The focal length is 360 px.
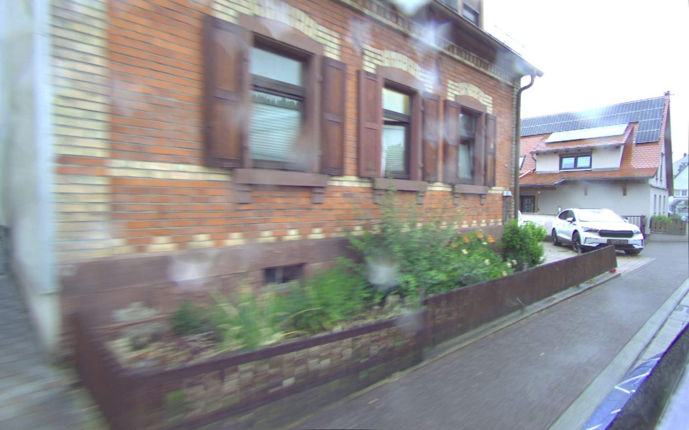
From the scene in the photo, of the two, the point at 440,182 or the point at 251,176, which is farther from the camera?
the point at 440,182

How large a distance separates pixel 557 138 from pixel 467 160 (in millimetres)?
19615

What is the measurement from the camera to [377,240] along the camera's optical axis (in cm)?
543

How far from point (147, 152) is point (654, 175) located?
915 inches

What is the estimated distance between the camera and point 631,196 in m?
19.6

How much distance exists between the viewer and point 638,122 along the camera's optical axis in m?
21.3

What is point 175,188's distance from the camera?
3.64 m

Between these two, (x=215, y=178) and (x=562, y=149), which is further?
(x=562, y=149)

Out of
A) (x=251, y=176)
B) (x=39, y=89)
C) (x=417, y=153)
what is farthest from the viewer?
(x=417, y=153)

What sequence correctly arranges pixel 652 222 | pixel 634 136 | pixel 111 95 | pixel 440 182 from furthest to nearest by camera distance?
pixel 634 136 → pixel 652 222 → pixel 440 182 → pixel 111 95

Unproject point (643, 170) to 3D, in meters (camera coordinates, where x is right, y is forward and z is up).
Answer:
(15.96, 18.74, 2.06)

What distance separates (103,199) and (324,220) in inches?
102

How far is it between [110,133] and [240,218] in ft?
4.87

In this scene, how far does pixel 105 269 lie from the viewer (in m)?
3.17

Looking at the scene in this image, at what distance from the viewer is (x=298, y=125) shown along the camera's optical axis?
4.84m

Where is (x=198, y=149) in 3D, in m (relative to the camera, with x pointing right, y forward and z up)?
(-1.50, 3.76, 0.62)

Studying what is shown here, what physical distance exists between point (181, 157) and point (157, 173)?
279 millimetres

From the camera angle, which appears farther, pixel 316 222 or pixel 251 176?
pixel 316 222

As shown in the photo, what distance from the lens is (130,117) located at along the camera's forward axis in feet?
11.1

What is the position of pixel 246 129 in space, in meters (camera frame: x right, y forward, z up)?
(-1.06, 4.05, 0.89)

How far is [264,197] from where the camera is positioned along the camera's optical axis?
4.28 meters

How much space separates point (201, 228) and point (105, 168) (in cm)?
103

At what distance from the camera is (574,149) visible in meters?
22.1
